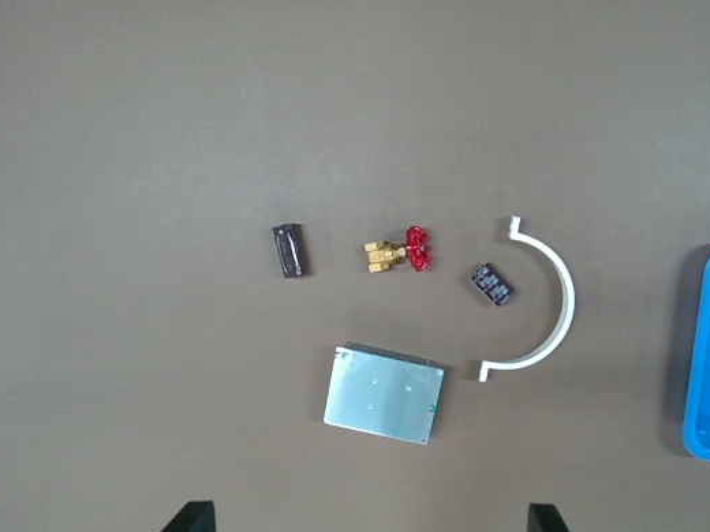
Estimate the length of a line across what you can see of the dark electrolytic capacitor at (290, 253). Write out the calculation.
Physical size ≈ 6.2 cm
Opposite edges: (285, 224), (295, 276)
Apparent size = √((295 − 285)² + (276 − 224)²) = 53 px
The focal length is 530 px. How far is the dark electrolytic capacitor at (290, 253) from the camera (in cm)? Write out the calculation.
Distance from the camera = focal length × physical size / apparent size = 530 × 6.2 / 53 = 62.0 cm
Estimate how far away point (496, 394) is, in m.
0.66
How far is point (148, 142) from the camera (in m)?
0.63
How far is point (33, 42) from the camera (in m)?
0.61
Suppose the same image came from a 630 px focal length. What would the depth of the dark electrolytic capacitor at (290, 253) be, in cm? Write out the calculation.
Distance from the camera = focal length × physical size / apparent size = 630 × 6.2 / 53 = 73.7 cm
